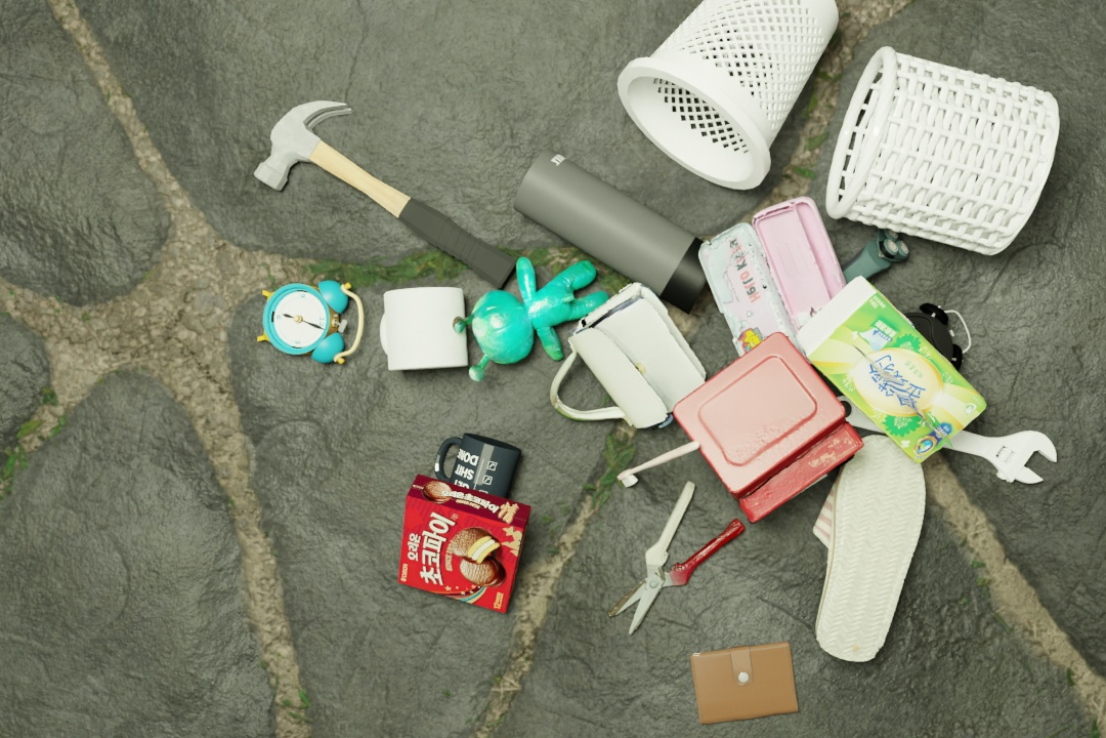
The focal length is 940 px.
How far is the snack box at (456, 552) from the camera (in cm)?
108.4
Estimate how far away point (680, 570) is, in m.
1.126
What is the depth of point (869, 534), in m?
1.085
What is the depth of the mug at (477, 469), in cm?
111.6
